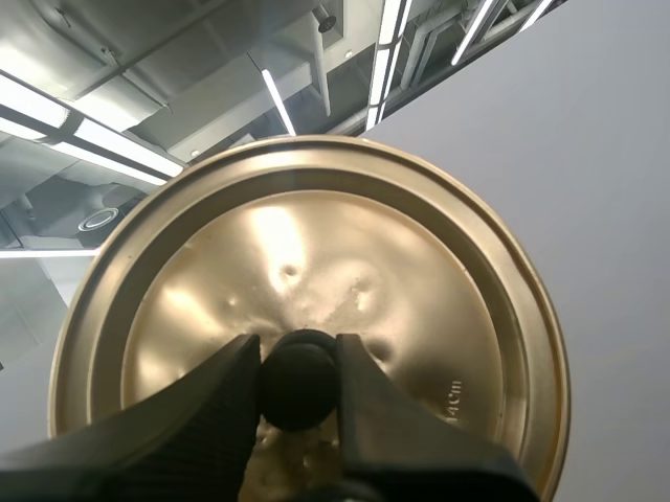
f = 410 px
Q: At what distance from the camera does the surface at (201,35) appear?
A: 2.013 meters or so.
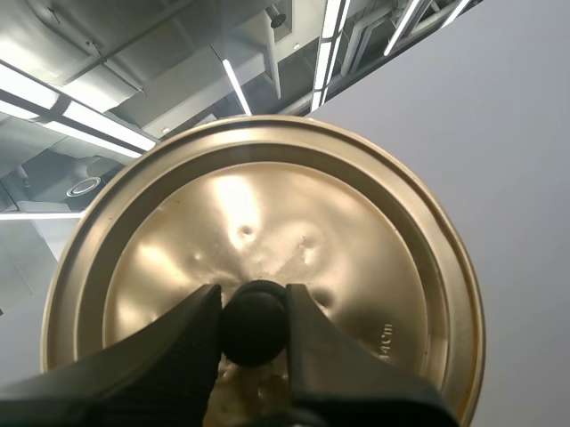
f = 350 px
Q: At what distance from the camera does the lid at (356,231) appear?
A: 0.145 meters or so.
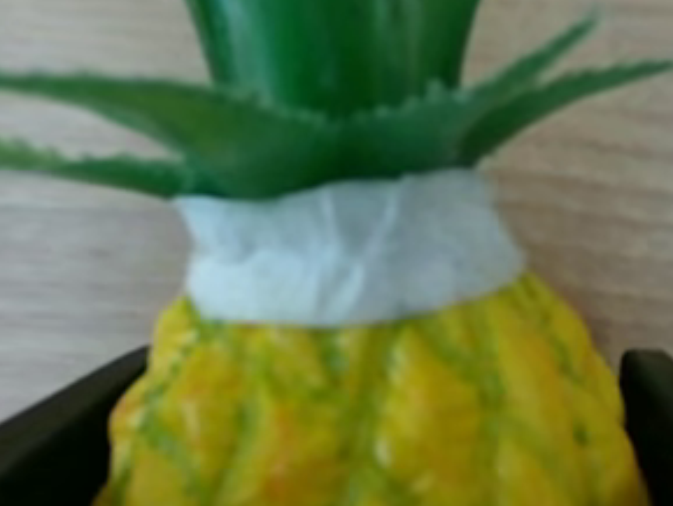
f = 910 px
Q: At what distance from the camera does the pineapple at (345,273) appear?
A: 0.084 meters or so.
